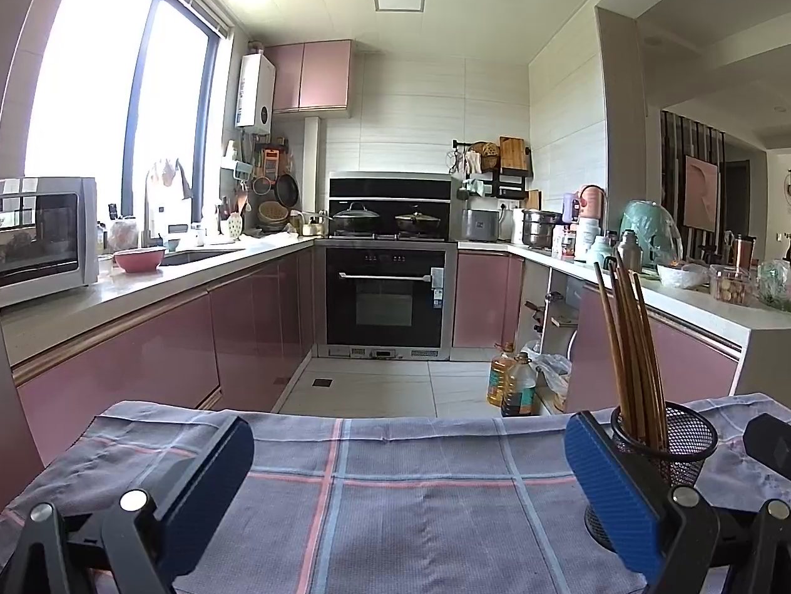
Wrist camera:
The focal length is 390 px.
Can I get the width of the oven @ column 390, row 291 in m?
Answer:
0.84 m
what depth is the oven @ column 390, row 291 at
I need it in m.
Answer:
2.48 m
